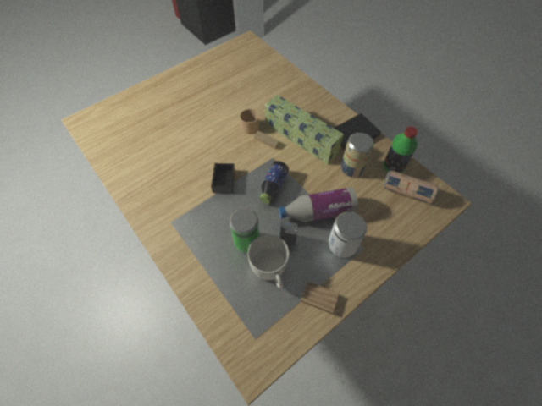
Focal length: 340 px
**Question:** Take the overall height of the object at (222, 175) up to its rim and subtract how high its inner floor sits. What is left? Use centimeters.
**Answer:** 2.5

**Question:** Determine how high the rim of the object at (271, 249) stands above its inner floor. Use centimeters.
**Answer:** 7.0

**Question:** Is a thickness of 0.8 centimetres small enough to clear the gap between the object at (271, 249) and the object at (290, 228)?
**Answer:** yes

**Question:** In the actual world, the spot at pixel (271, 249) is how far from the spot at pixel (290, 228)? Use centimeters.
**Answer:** 8.3

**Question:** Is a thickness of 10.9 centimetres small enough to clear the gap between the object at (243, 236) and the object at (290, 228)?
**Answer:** no

